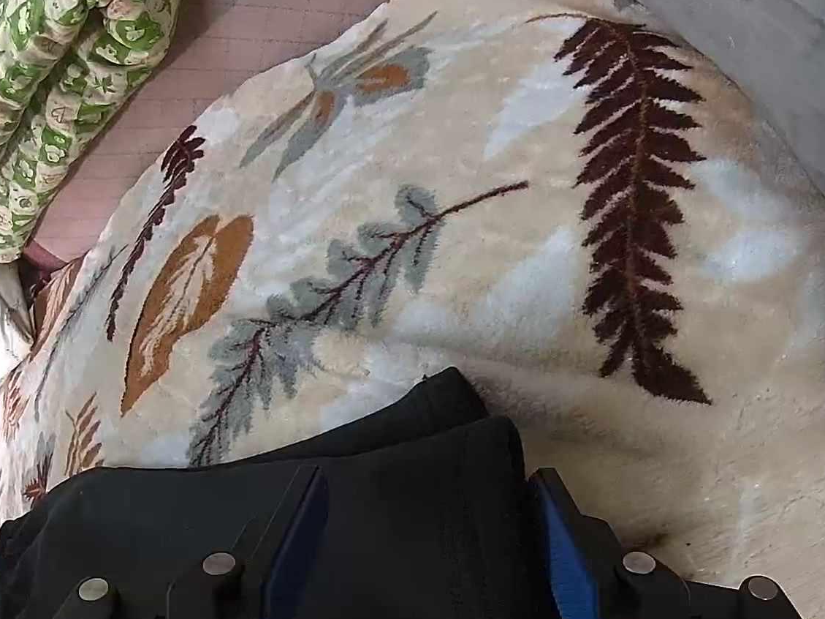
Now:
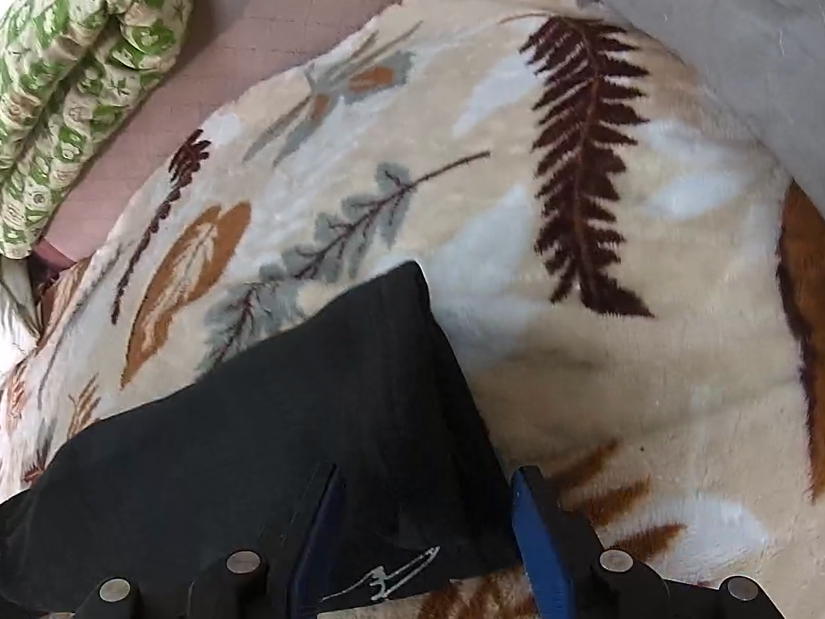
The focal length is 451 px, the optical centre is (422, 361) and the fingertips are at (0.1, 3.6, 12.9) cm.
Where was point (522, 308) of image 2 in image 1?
[569, 381]
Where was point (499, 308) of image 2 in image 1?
[544, 379]
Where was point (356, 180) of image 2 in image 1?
[372, 203]
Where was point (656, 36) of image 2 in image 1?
[711, 56]
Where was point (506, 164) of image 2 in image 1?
[546, 201]
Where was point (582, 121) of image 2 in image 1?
[632, 153]
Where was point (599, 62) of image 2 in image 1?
[646, 80]
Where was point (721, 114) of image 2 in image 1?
[780, 156]
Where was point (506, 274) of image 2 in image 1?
[551, 338]
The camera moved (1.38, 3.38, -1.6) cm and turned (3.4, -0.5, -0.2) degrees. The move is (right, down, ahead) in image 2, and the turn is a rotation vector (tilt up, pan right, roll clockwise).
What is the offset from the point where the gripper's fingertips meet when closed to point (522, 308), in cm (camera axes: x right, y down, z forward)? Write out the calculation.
Same point in image 1: (569, 381)
Lens distortion: small
Corrected for the turn = (569, 381) rotated by (-3.4, 0.5, 0.2) degrees = (574, 409)
Disparity in y = 409 − 308 = 101 px
Pixels from centre = 409 − 361 = 48 px
Depth = (focal length × move down − pixels from centre × move ahead) / disparity = (451 × 3.38 − 48 × (-1.6)) / 101 = (1524.38 − (-76.8)) / 101 = 1601.18 / 101 = 15.9 cm
Right of the camera = (x − centre x) × depth / focal length = (522 − 422) × 15.9 / 451 = 3.5 cm
Down from the camera = (y − centre y) × depth / focal length = (308 − 361) × 15.9 / 451 = -1.9 cm
From the fingertips = (right, down, depth) − fingertips = (3.5, -1.9, 15.9) − (0.1, 3.6, 12.9) = (3.4, -5.5, 3.0) cm
Would the fingertips close on that exact spot? no
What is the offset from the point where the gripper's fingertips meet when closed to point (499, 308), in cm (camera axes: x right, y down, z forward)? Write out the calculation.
Same point in image 1: (544, 379)
Lens distortion: small
Corrected for the turn = (544, 379) rotated by (-3.4, 0.5, 0.2) degrees = (549, 406)
Disparity in y = 406 − 308 = 98 px
Pixels from centre = 406 − 361 = 45 px
Depth = (focal length × move down − pixels from centre × move ahead) / disparity = (451 × 3.38 − 45 × (-1.6)) / 98 = (1524.38 − (-72)) / 98 = 1596.38 / 98 = 16.3 cm
Right of the camera = (x − centre x) × depth / focal length = (499 − 422) × 16.3 / 451 = 2.8 cm
Down from the camera = (y − centre y) × depth / focal length = (308 − 361) × 16.3 / 451 = -1.9 cm
From the fingertips = (right, down, depth) − fingertips = (2.8, -1.9, 16.3) − (0.1, 3.6, 12.9) = (2.7, -5.5, 3.4) cm
Would the fingertips close on that exact spot? no
